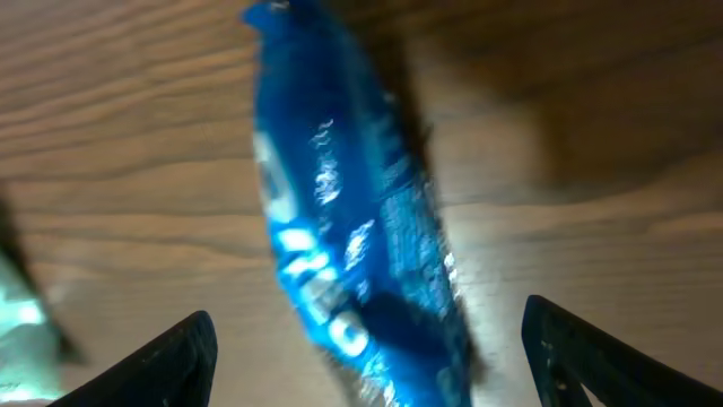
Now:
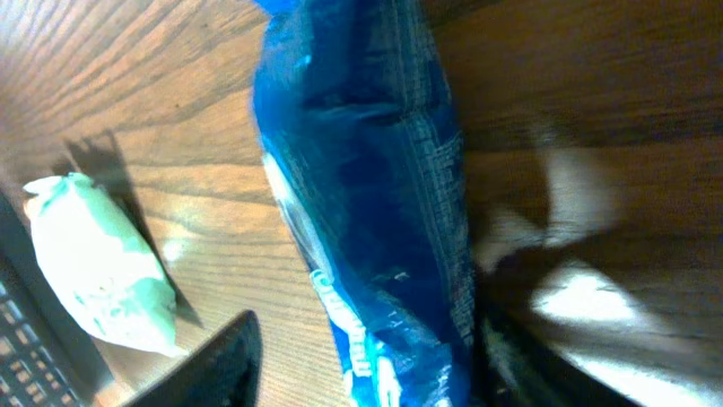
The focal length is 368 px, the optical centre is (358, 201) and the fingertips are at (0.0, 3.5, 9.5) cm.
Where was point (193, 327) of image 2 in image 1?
[79, 369]
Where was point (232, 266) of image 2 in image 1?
[140, 301]
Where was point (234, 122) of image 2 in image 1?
[167, 185]
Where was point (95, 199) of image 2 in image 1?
out of view
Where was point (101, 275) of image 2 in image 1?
out of view
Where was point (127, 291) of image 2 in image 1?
[2, 341]
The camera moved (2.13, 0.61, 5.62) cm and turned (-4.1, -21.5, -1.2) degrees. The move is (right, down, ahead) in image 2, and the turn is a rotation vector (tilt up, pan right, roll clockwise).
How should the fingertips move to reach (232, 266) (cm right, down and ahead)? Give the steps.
Same point in image 1: (140, 301)
Lens distortion: small
Corrected for the turn = (140, 301) rotated by (4.1, 21.5, 1.2) degrees = (299, 259)
Parallax in x = 299 - 232 = 67 px
Pixels from centre = 299 - 358 = -59 px
Depth = (focal length · move right - pixels from centre · move ahead) / parallax = (368 · 2.13 - (-59) · 5.62) / 67 = (783.84 - (-331.58)) / 67 = 1115.42 / 67 = 16.6 cm
Right of the camera = (x - centre x) · depth / focal length = (232 - 358) · 16.6 / 368 = -5.7 cm
Down from the camera = (y - centre y) · depth / focal length = (266 - 201) · 16.6 / 368 = 2.9 cm
From the fingertips = (right, down, depth) - fingertips = (-5.7, 2.9, 16.6) - (0.0, 3.5, 9.5) = (-5.7, -0.6, 7.1) cm
Between the fingers? no
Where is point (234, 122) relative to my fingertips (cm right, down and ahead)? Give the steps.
Same point in image 1: (167, 185)
Lens distortion: small
Corrected for the turn = (167, 185) rotated by (4.1, 21.5, 1.2) degrees = (320, 159)
Parallax in x = 320 - 234 = 86 px
Pixels from centre = 320 - 358 = -38 px
Depth = (focal length · move right - pixels from centre · move ahead) / parallax = (368 · 2.13 - (-38) · 5.62) / 86 = (783.84 - (-213.56)) / 86 = 997.4 / 86 = 11.6 cm
Right of the camera = (x - centre x) · depth / focal length = (234 - 358) · 11.6 / 368 = -3.9 cm
Down from the camera = (y - centre y) · depth / focal length = (122 - 201) · 11.6 / 368 = -2.5 cm
From the fingertips = (right, down, depth) - fingertips = (-3.9, -2.5, 11.6) - (0.0, 3.5, 9.5) = (-3.9, -6.0, 2.1) cm
Between the fingers? no
